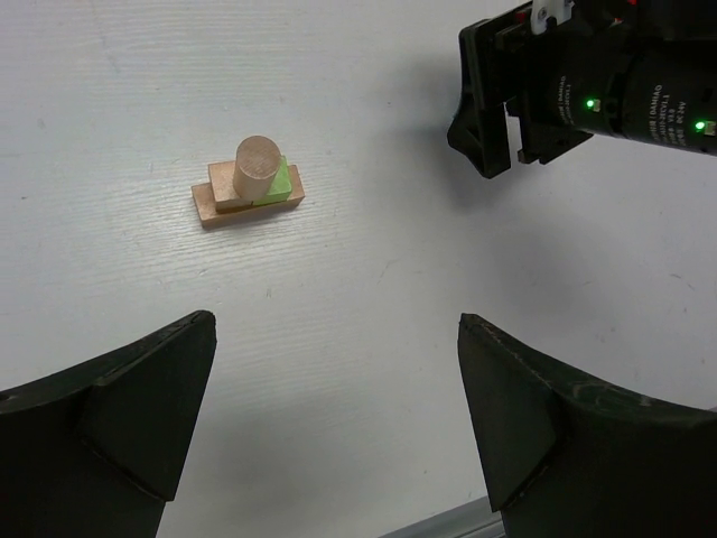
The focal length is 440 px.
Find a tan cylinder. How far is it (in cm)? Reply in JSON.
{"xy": [258, 165], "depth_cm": 23.6}
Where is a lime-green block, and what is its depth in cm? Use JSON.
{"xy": [280, 191], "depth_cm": 28.9}
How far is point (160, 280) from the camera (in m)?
0.31
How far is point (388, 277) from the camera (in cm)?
35.8
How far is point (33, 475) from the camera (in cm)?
6.7
